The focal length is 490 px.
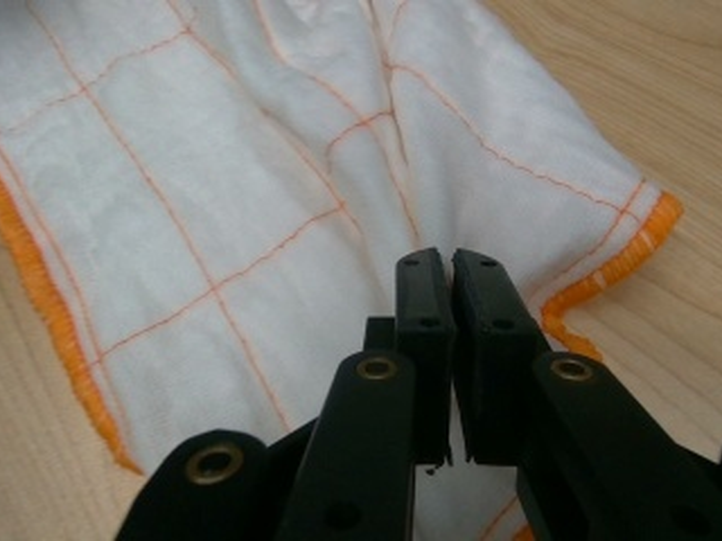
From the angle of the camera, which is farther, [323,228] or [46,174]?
[46,174]

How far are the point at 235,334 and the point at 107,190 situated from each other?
8.2cm

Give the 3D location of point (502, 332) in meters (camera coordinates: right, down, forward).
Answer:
(0.022, 0.010, 0.075)

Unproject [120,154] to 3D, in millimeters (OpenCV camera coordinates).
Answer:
(-84, -41, 179)

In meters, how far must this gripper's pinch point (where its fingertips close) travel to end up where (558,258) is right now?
0.036

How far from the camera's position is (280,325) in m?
0.129

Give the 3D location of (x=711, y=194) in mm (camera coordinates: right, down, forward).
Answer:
(106, -23, 141)

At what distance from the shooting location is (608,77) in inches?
6.47

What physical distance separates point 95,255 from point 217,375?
0.223 feet

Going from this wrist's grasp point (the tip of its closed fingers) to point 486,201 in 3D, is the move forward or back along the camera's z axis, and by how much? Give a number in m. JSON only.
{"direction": "forward", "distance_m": 0.027}

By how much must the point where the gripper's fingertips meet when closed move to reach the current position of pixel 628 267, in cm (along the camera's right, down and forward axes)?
(5.1, -0.7, 0.8)

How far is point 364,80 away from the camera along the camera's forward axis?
0.564 ft

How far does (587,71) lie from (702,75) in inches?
1.56

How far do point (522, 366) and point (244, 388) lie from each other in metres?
0.069

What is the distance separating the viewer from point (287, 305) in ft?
0.438

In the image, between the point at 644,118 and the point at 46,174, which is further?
the point at 46,174

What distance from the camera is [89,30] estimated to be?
20.3 cm

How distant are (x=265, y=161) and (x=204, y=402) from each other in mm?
84

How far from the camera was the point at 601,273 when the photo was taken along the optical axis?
121 mm

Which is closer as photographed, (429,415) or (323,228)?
(429,415)

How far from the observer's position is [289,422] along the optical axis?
0.359 ft

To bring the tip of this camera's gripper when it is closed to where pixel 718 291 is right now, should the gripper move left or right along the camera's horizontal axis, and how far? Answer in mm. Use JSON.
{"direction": "right", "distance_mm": 81}

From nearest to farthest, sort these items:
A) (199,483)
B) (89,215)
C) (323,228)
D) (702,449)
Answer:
(199,483), (702,449), (323,228), (89,215)

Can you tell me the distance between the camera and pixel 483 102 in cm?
16.1

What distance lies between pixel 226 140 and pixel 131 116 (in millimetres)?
41

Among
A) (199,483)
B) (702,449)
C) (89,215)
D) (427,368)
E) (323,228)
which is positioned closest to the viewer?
(199,483)

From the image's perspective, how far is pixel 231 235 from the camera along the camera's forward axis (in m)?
0.154
